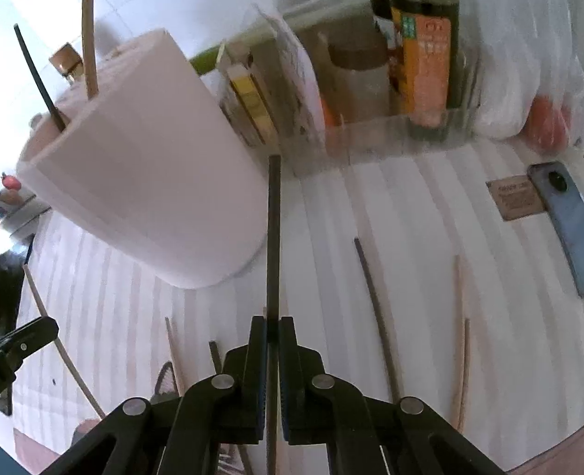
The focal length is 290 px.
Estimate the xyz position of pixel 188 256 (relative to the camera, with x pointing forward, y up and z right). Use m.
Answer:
(0.219, -0.014, -0.083)

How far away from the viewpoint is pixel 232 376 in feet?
0.24

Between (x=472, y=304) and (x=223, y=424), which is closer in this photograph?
(x=223, y=424)

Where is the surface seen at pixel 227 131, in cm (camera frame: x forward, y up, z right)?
(20.2, 8.0, -4.7)

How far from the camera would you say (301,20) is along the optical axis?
240 millimetres

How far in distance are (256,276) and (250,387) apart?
19.5 centimetres

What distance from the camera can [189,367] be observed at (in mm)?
237

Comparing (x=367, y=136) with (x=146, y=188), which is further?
(x=367, y=136)

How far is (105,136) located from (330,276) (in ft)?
0.66

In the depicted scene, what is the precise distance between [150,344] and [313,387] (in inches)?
9.88

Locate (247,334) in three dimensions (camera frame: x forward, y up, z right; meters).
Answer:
(0.241, -0.086, -0.039)

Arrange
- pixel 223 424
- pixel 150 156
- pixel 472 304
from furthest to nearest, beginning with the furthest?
pixel 472 304 → pixel 150 156 → pixel 223 424

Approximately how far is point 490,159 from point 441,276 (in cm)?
15.8

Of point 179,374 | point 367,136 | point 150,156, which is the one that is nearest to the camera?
point 150,156

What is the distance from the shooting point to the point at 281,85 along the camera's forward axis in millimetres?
259

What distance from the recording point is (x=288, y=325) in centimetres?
10.7

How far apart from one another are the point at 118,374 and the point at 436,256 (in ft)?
1.14

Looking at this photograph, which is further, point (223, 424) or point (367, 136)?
point (367, 136)

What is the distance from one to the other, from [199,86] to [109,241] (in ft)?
0.42

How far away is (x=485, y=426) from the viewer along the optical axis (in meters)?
0.15

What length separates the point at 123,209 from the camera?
0.16 metres

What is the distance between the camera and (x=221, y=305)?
260mm

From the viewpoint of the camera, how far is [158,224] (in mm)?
180
